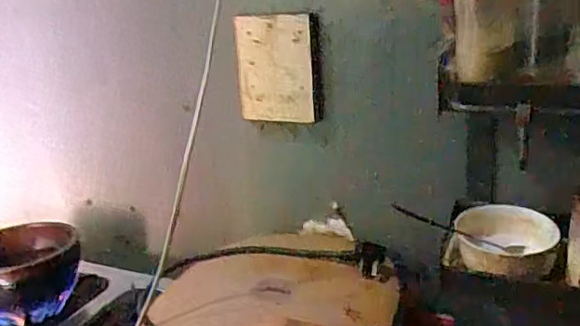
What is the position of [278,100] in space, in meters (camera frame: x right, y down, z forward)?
(-0.015, -0.080, 0.732)

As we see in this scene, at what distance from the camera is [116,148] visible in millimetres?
1044

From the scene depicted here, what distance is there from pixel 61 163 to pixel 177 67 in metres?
0.34

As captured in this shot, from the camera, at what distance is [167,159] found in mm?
1009

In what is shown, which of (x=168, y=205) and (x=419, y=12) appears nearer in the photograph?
(x=419, y=12)

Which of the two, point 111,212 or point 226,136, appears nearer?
point 226,136

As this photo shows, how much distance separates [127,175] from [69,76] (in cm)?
20.9

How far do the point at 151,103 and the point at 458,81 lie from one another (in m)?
0.58

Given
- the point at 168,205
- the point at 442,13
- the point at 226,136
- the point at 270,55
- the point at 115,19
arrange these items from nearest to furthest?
the point at 442,13, the point at 270,55, the point at 226,136, the point at 115,19, the point at 168,205

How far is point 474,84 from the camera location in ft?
1.81

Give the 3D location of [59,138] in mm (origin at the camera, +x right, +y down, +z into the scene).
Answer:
(-437, -46, 1079)

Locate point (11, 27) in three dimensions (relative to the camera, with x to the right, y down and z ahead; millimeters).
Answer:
(-518, -253, 1049)

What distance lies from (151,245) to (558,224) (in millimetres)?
708

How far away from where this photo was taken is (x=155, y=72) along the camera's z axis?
37.33 inches

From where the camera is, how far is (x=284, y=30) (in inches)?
27.25

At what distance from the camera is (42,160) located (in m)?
1.10

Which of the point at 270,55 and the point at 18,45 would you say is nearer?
the point at 270,55

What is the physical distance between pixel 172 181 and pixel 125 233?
14.5 centimetres

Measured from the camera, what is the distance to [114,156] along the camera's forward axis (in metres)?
1.05

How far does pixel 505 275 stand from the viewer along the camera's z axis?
1.926 feet

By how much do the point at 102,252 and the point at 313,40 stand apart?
2.056ft

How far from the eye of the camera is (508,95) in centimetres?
55.4

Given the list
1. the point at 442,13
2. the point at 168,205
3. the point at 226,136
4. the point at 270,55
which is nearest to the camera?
the point at 442,13
